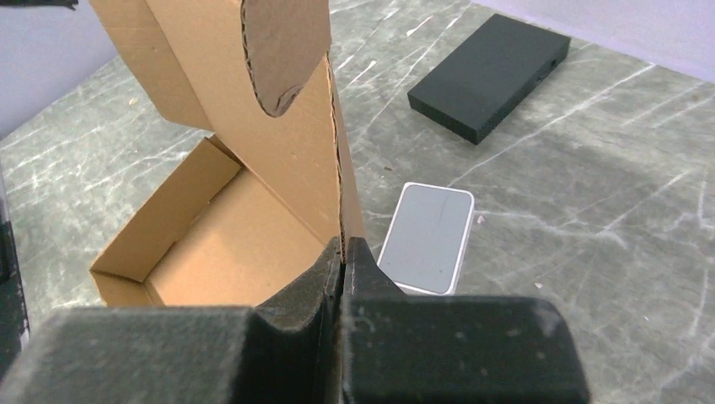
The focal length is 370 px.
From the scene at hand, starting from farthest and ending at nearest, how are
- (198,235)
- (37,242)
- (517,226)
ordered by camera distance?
(37,242), (198,235), (517,226)

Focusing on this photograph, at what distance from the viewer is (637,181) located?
1.066 ft

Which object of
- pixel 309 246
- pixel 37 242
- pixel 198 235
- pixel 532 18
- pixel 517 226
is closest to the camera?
pixel 517 226

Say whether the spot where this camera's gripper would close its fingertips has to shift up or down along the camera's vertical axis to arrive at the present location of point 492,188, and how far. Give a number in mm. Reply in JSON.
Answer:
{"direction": "up", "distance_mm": 30}

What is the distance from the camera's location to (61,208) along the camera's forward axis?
1.747 ft

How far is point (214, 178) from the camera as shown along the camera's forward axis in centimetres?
41.5

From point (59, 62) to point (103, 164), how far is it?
0.31 meters

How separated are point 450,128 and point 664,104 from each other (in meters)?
0.20

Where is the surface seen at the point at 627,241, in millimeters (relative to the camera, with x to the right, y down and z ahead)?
(220, 34, 303)

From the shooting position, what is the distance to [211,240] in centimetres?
40.7

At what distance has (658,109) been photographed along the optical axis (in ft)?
1.16

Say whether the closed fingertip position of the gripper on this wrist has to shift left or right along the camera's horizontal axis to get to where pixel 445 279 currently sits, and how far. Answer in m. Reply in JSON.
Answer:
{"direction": "right", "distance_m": 0.074}

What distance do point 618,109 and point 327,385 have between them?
41.8 cm

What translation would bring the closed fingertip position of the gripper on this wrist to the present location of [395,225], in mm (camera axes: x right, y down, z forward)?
(35, 5, 194)

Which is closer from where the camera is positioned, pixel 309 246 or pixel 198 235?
pixel 309 246

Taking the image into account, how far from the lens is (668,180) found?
31.8cm

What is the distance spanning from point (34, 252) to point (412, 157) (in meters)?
0.53

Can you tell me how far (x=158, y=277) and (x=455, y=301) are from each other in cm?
44.9

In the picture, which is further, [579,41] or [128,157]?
[128,157]

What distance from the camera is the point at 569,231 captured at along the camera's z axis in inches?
12.59

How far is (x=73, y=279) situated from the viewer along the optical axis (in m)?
0.45

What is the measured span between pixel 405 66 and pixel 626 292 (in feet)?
1.15

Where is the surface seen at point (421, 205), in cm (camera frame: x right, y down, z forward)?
(5.4, 0.5, 34.6)

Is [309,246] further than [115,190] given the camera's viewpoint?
No

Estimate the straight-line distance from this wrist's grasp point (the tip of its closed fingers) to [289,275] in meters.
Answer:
0.23

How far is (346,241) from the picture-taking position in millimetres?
133

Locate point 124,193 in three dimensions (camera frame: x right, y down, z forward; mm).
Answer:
(-337, -10, 510)
